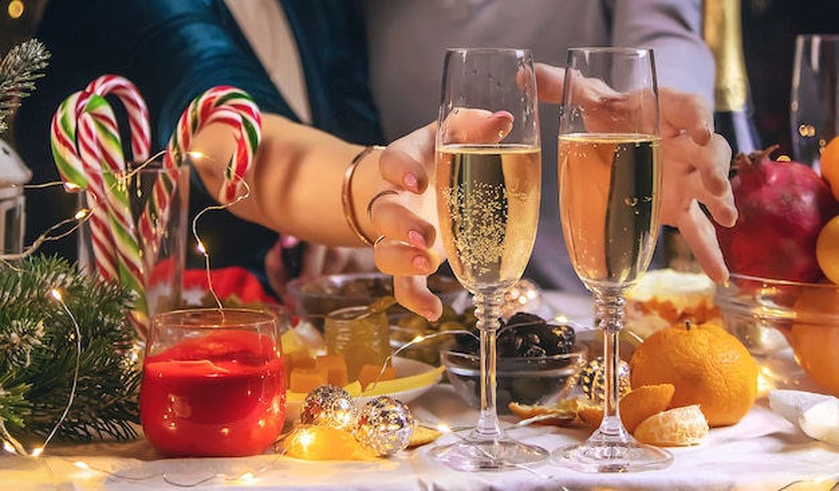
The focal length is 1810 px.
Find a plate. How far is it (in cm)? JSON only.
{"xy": [404, 395], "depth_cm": 100.3}
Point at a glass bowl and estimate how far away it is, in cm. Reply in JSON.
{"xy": [357, 293], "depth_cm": 121.5}
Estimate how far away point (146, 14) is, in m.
1.377
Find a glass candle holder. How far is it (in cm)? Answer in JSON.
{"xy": [213, 383], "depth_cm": 92.6}
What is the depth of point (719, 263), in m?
1.041
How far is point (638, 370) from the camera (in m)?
1.006
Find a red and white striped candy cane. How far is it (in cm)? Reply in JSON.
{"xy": [117, 173], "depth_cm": 109.7}
